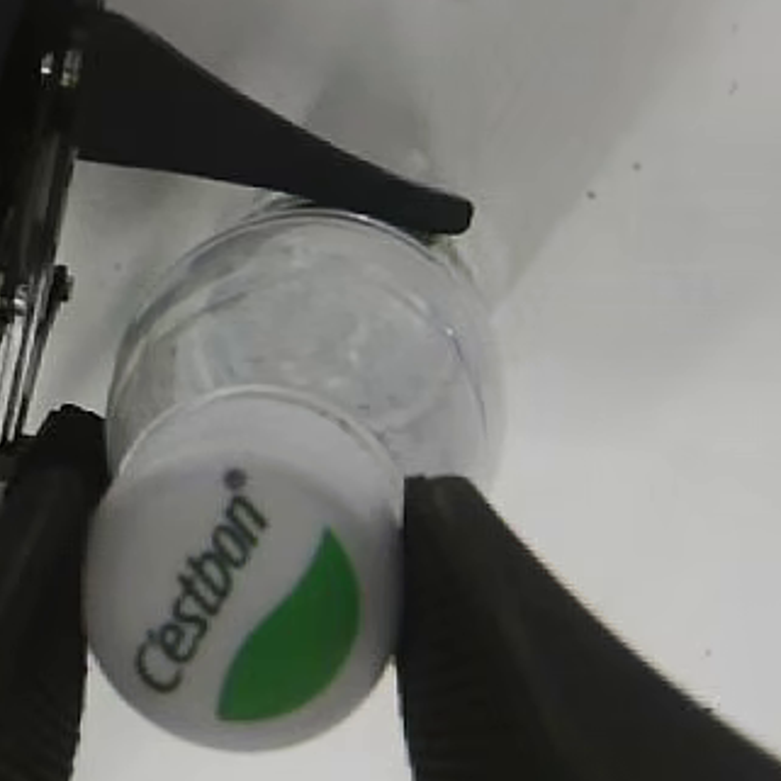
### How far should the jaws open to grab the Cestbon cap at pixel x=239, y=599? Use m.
That'd be about 0.029m.

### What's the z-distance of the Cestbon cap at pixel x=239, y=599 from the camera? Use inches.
4.3in or so.

